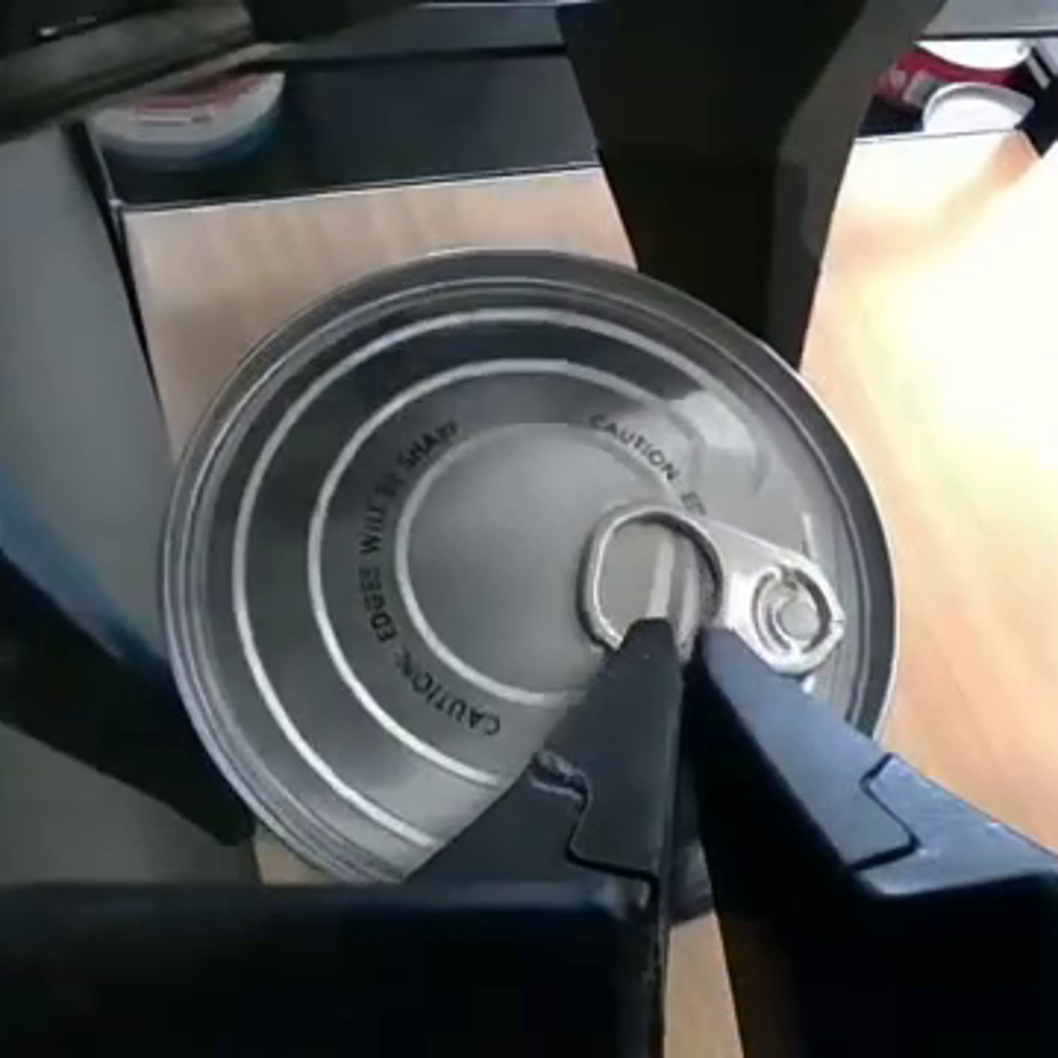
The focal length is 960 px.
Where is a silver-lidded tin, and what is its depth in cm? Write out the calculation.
Position in the image: (506, 395)
Edge pixels: (171, 643), (839, 435)
Span in pixels = √((839 − 171)² + (643 − 435)²) = 700 px
Physical span ≈ 8.1 cm
Depth = focal length × physical span ÷ span in pixels = 960 × 8.1 ÷ 700 = 11.1 cm
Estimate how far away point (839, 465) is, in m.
0.119
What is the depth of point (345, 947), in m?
0.034
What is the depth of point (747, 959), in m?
0.082
